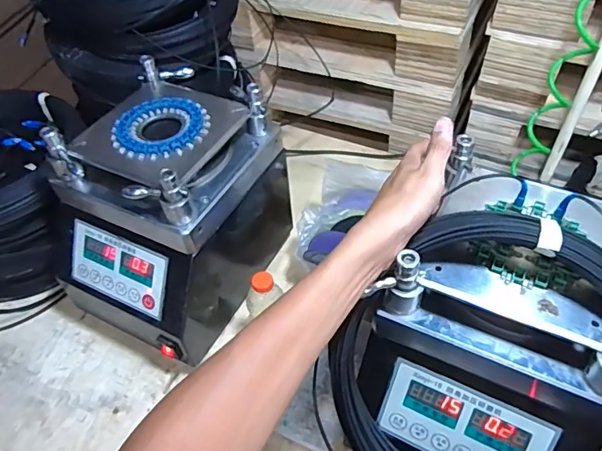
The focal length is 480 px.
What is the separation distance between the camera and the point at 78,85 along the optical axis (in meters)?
0.889

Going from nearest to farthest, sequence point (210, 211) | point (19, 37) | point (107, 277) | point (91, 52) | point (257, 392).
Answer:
point (257, 392) → point (210, 211) → point (107, 277) → point (91, 52) → point (19, 37)

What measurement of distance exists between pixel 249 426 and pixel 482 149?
2.628ft

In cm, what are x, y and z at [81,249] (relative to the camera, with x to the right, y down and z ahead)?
(-28.7, 3.2, 63.6)

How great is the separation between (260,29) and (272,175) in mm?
446

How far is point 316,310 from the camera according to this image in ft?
1.209

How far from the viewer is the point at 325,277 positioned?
378 millimetres

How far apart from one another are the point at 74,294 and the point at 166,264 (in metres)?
0.272

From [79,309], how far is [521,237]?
645mm

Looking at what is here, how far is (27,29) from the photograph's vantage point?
1.136m

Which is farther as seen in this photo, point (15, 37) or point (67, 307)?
point (15, 37)

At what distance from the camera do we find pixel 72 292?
763 mm

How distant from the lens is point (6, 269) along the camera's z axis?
0.738 metres

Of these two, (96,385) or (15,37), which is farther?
(15,37)

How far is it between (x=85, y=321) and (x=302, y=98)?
0.682 m

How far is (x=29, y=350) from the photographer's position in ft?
2.369

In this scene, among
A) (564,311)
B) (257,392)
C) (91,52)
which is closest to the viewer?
(257,392)

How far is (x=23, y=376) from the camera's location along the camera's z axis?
0.695m

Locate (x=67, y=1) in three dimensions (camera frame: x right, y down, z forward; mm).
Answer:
(-365, -351, 761)

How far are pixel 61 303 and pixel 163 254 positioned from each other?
0.955 feet

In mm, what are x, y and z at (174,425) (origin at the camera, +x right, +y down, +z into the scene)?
(-83, 131, 319)

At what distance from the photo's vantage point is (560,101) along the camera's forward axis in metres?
0.789

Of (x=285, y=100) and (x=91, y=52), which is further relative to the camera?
(x=285, y=100)
